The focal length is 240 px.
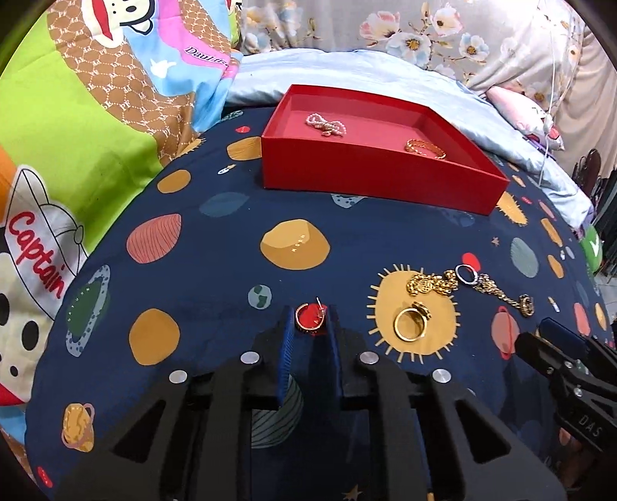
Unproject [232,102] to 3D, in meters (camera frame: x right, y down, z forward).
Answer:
(-0.130, -0.255, 0.337)

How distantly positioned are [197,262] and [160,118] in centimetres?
23.1

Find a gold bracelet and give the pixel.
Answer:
(425, 147)

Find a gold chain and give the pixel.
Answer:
[430,284]

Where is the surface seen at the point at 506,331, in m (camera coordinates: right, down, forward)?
(0.147, 0.061, 0.124)

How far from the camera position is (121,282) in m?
0.126

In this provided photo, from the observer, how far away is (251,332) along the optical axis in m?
0.120

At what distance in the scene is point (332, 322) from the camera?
0.340 ft

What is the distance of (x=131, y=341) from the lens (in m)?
0.103

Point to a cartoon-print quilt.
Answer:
(77, 127)

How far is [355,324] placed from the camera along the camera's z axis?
0.419ft

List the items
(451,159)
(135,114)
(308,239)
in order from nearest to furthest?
(308,239), (135,114), (451,159)

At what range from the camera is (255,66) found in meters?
0.507

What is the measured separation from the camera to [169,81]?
0.879 feet

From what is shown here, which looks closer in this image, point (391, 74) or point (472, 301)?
point (472, 301)

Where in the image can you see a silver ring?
(466,274)

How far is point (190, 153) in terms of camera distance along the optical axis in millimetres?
244

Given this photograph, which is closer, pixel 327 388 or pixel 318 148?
pixel 327 388

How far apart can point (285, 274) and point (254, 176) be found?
113 millimetres

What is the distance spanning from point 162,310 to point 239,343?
5.3cm

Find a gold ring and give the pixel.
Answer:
(411, 322)

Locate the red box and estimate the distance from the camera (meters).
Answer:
(377,180), 0.185 meters
